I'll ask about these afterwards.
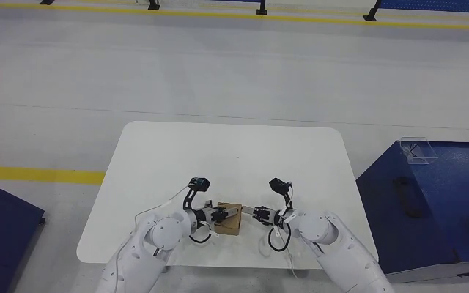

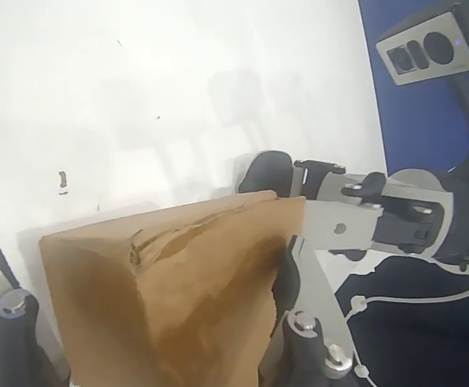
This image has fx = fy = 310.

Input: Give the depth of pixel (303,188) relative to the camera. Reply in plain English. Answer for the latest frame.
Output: I'd estimate 252 millimeters.
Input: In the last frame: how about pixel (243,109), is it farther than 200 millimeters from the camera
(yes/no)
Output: Yes.
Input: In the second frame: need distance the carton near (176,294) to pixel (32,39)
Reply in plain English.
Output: About 142 millimeters, straight-line.
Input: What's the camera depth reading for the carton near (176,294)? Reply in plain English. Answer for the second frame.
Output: Depth: 89 millimeters.
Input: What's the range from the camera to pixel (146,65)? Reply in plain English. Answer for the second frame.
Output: 195 millimeters, roughly.
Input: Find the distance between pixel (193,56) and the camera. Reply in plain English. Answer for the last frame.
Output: About 230 millimeters from the camera.
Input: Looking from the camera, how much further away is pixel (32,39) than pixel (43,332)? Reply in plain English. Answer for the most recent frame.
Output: Roughly 65 millimeters.
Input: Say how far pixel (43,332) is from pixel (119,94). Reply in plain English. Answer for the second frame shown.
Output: Best guess: 142 millimeters.
